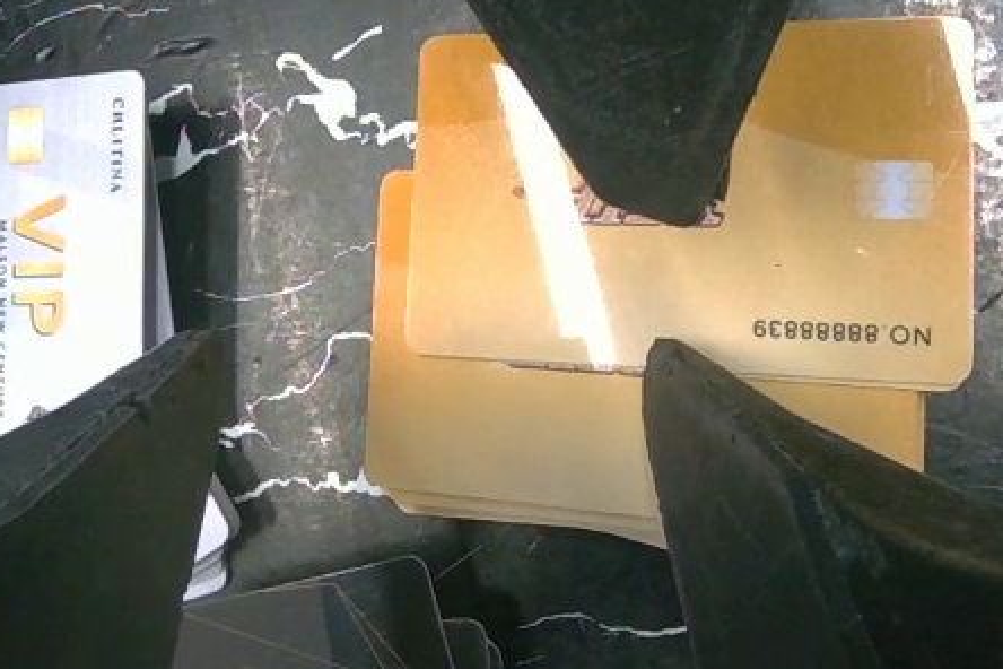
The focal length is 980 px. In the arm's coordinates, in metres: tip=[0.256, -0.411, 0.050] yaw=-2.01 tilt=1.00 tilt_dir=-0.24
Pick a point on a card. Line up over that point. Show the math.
Card: pixel (32, 200)
Going straight down, the gripper lands at: (451, 359)
Gap right in the picture ≈ -0.086 m
Gap up in the picture ≈ 0.029 m
Picture right, in the arm's axes = (cos(yaw), sin(yaw)) = (cos(-2.01), sin(-2.01)) = (-0.425, -0.905)
Picture up, in the arm's axes = (-sin(yaw), cos(yaw)) = (0.905, -0.425)
Move = gap right * picture right + gap up * picture up = -0.086 * (-0.425, -0.905) + 0.029 * (0.905, -0.425) = (0.063, 0.066) m
Goal = tip + move = (0.256, -0.411) + (0.063, 0.066) = (0.319, -0.345) m
Distance to move = sqrt(0.063^2 + 0.066^2) = 0.091 m
Lined up to begin with (within 0.02 m)? 0.091 >= 0.02, so no
